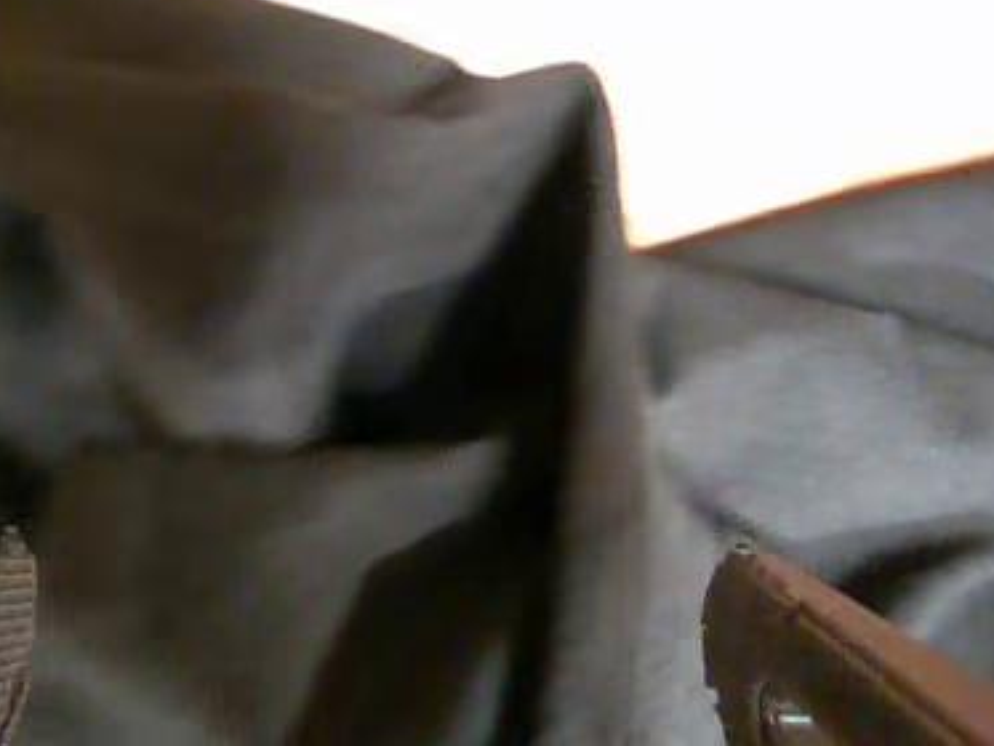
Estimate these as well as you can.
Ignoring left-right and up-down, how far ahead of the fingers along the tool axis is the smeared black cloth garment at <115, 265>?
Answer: 0.066 meters
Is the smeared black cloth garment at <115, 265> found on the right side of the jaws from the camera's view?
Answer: no
